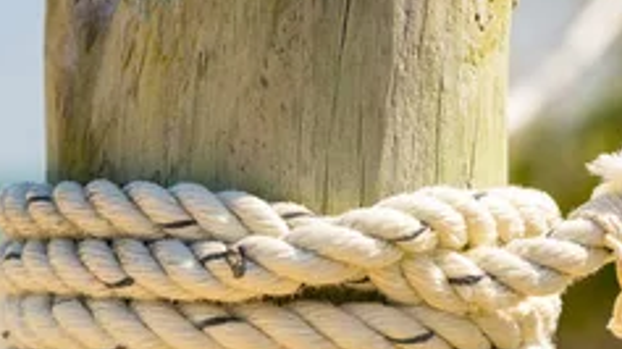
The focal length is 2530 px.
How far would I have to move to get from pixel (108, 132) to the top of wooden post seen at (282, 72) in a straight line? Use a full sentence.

The distance of pixel (108, 132) from the top of wooden post seen at (282, 72) is about 6.8 cm.

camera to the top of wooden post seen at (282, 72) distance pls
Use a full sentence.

Along the camera's viewing axis, the top of wooden post seen at (282, 72) is 82.0 cm out.

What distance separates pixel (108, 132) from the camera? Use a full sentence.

The camera is separated from pixel (108, 132) by 85.1 cm.

